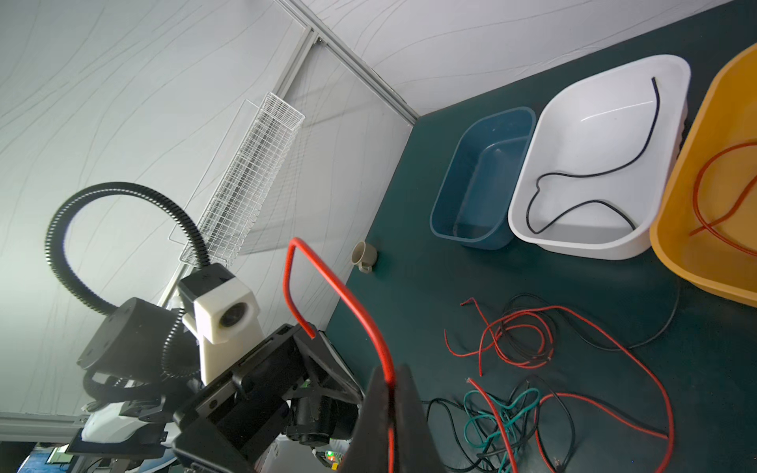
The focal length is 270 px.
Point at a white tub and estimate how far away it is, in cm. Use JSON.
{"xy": [595, 120], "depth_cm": 41.3}
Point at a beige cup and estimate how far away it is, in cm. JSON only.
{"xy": [364, 252], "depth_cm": 71.2}
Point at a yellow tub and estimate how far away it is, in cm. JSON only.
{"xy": [700, 258], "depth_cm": 27.0}
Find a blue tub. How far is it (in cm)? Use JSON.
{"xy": [469, 214], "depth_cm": 54.1}
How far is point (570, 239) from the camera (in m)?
0.38
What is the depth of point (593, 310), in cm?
32.5
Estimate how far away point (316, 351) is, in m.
0.24
